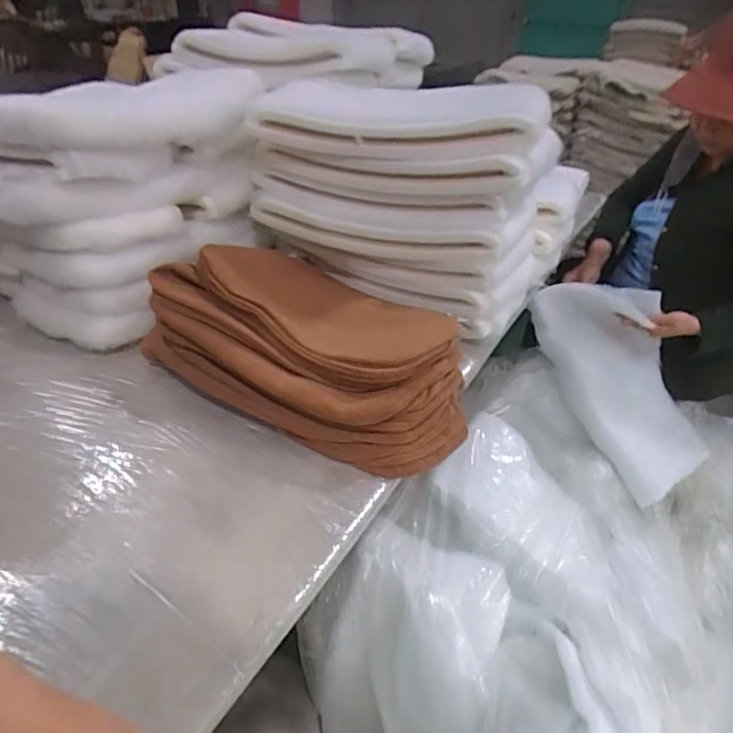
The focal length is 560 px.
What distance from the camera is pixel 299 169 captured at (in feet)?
3.023

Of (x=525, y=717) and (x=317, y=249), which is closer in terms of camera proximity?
(x=525, y=717)

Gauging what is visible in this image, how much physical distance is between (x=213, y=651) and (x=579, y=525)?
76.7 cm

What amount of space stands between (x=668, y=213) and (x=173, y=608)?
1.379m

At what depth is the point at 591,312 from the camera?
4.057 feet

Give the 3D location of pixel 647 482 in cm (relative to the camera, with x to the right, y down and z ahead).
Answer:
(60.3, 24.9, 119.6)

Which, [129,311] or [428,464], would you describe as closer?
[428,464]

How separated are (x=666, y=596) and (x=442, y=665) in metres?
0.510

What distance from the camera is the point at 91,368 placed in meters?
0.879

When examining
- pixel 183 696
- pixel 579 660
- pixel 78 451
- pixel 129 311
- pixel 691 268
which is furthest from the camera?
pixel 691 268

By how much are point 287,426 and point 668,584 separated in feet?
2.836

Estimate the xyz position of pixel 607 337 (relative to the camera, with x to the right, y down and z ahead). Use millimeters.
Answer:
(557, -67, 1286)

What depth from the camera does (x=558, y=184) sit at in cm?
105.5

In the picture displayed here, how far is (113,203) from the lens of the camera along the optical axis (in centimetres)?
84.3

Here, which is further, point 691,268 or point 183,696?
point 691,268

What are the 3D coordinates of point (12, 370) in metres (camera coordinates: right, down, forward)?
(-0.553, 0.006, 0.870)

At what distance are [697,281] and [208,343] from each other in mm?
1200

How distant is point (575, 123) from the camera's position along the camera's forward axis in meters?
2.243

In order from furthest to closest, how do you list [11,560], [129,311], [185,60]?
1. [185,60]
2. [129,311]
3. [11,560]

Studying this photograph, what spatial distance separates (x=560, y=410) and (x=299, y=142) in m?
0.777

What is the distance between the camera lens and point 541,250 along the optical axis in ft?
3.436

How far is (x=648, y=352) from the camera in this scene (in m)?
1.341

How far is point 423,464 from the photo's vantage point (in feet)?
2.435
